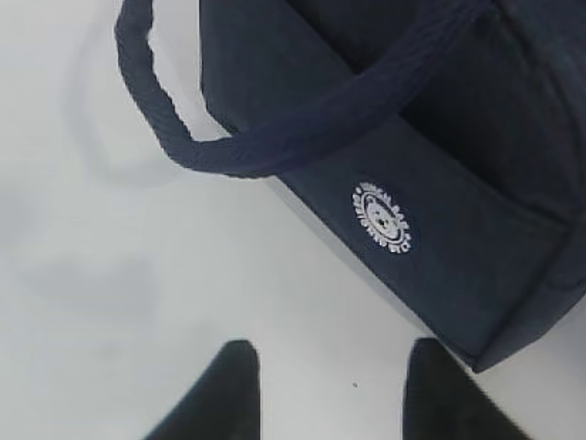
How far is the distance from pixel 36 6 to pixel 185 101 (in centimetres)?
13.1

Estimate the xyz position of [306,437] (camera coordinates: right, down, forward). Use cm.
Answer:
(0.6, 9.3, 30.3)

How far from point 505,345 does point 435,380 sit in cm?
19.1

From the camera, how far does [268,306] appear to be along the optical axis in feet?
1.097

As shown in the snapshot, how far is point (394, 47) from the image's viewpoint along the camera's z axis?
179mm

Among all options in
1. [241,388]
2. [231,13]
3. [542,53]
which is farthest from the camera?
[231,13]

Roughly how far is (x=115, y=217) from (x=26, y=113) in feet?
0.307

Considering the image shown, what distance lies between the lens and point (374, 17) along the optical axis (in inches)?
8.69

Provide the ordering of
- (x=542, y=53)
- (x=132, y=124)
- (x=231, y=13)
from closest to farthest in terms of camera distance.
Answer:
(x=542, y=53) → (x=231, y=13) → (x=132, y=124)

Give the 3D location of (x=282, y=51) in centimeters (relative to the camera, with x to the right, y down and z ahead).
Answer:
(-0.4, -6.7, 27.6)

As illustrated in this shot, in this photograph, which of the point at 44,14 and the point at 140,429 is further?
the point at 44,14

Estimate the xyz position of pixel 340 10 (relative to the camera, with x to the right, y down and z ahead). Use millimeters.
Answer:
(16, -70, 234)

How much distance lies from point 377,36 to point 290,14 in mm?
47

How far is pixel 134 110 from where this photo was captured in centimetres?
40.2

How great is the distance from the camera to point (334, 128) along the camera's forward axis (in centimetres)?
18.0

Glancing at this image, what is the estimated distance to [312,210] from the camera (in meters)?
0.350

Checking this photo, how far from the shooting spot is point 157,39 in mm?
429

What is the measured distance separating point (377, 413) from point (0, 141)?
0.253m

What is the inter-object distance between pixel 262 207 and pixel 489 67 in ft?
0.632

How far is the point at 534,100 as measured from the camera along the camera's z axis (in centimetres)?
18.1

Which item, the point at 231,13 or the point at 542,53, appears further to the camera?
the point at 231,13

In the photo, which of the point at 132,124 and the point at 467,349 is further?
the point at 132,124

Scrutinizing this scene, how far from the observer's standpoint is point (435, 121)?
21.7 cm
